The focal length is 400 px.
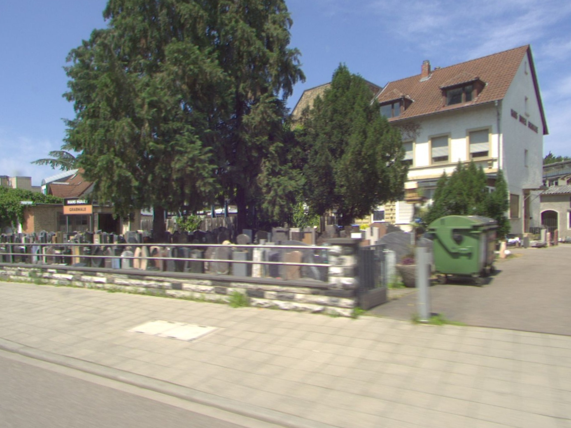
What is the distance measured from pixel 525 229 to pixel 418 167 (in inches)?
331

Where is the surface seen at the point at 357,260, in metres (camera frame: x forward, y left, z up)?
(6.34, -1.12, -0.70)

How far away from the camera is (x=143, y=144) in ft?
40.1

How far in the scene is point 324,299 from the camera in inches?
249

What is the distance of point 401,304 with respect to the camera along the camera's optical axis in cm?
697

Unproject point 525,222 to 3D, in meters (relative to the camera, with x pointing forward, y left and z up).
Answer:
(27.75, -15.96, -0.54)

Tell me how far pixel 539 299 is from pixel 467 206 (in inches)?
370

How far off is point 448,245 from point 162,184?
28.2ft

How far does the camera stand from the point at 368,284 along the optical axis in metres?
6.55

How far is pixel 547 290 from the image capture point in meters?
8.05

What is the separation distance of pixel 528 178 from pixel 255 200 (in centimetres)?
2066

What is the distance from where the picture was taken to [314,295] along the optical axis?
638 cm

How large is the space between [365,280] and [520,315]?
228cm

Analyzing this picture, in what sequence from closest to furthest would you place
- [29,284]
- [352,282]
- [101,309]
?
[352,282] < [101,309] < [29,284]

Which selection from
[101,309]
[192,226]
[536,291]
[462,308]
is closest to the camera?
[462,308]

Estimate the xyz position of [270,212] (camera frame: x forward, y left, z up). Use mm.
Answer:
(17258, 676, 72)

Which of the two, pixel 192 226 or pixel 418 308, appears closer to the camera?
pixel 418 308

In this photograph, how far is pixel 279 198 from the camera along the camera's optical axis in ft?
55.8

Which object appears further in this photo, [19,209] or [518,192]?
[19,209]

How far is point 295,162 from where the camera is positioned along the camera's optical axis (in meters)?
19.2

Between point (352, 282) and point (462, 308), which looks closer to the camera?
point (352, 282)

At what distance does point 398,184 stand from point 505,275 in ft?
28.8

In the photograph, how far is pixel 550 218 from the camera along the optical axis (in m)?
31.7
